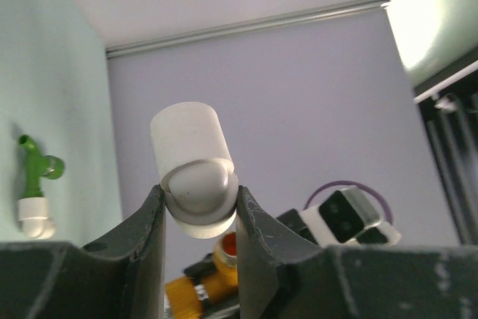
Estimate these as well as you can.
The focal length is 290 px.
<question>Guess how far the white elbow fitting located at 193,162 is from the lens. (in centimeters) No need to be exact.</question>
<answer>12</answer>
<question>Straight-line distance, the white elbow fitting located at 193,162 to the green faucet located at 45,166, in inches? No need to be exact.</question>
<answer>16</answer>
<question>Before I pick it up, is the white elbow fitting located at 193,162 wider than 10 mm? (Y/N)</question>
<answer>Y.</answer>
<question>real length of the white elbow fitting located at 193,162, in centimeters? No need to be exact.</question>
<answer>6</answer>
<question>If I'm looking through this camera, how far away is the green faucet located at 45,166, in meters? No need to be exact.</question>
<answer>0.44</answer>
